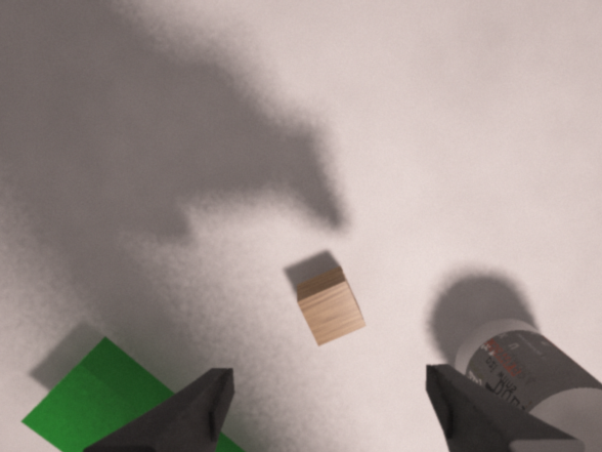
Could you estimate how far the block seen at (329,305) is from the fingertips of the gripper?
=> approximately 6.4 centimeters
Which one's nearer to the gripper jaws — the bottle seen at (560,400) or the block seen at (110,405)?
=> the bottle
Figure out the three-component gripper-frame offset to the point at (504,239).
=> right by 9.4 centimeters, up by 3.0 centimeters and forward by 9.5 centimeters
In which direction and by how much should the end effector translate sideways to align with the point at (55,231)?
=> left by 13.8 centimeters
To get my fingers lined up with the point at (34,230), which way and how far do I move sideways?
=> left by 14.9 centimeters
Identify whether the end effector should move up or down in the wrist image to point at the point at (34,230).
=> up
